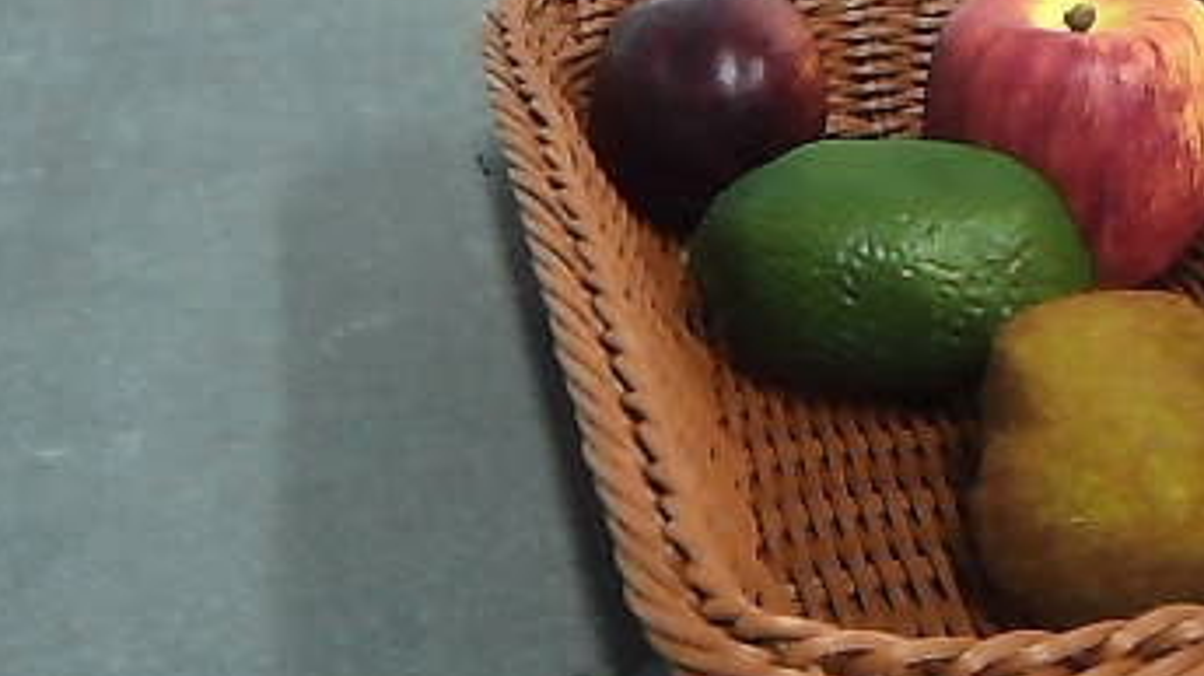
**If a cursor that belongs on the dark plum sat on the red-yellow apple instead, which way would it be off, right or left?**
right

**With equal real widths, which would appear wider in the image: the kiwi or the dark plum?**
the kiwi

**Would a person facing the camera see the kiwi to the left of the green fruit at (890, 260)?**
yes

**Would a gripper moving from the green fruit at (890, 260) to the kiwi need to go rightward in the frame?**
yes

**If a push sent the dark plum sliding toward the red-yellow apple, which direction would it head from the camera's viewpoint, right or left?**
right

